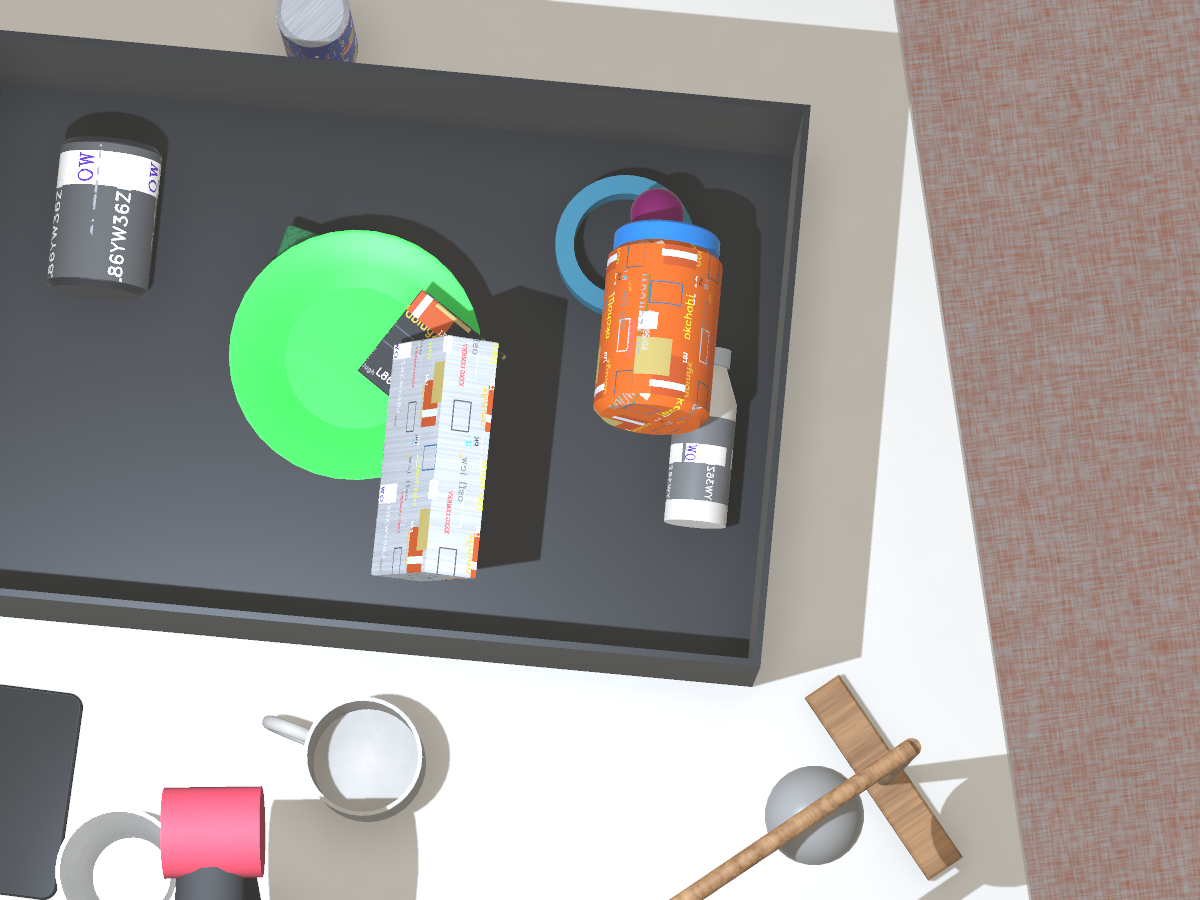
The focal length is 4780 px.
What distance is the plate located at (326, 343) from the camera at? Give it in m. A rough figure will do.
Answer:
About 3.5m.
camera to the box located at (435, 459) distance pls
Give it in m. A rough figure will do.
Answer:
Approximately 3.3m.
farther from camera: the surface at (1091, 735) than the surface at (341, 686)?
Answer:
Yes
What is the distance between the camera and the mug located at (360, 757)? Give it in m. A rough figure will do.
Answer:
The mug located at (360, 757) sits about 3.5m away.
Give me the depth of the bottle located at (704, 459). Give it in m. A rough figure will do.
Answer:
Depth: 3.5m.
